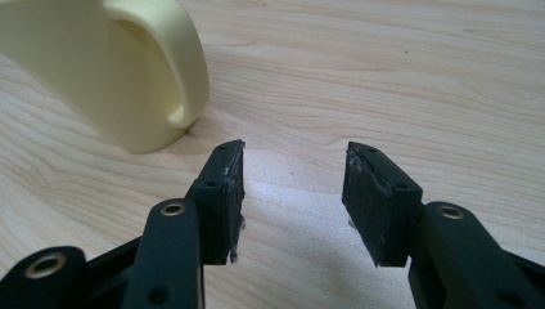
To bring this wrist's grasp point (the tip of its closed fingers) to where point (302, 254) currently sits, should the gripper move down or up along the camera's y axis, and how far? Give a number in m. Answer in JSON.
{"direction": "down", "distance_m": 0.041}

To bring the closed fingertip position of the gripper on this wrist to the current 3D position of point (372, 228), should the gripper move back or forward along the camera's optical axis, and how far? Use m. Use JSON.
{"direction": "back", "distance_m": 0.028}

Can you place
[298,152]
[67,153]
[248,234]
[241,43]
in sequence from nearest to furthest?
[248,234], [298,152], [67,153], [241,43]

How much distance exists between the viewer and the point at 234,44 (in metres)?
0.239

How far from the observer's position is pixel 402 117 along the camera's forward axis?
6.74 inches

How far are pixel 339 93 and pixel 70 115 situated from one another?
20.3 cm

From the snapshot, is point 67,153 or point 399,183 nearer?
point 399,183

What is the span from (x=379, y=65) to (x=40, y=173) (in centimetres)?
24.3

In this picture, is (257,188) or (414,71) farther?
(414,71)

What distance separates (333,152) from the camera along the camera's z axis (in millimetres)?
163

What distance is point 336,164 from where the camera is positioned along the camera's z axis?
15.8cm

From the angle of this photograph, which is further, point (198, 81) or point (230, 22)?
point (230, 22)

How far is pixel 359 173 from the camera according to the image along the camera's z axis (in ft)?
0.305

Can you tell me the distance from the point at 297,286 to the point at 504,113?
15.5 cm

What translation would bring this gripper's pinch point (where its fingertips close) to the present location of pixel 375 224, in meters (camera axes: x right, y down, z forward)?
(0.021, 0.014, -0.031)

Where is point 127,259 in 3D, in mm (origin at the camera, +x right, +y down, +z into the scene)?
(-35, 25, 67)

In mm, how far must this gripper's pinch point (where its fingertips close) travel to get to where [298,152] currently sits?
54

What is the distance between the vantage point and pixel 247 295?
0.125m

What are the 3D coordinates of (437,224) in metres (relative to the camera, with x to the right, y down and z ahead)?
(0.038, 0.016, 0.064)

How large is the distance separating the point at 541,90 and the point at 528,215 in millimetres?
91

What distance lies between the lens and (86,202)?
0.539 feet

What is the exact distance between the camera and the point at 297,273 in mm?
127

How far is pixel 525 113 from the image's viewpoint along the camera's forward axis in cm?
16.2

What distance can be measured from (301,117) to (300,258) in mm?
88

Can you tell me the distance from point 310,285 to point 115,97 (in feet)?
0.421

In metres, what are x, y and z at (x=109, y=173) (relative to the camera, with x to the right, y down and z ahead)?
(-0.102, 0.012, 0.175)

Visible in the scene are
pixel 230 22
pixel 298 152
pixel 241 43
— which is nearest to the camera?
pixel 298 152
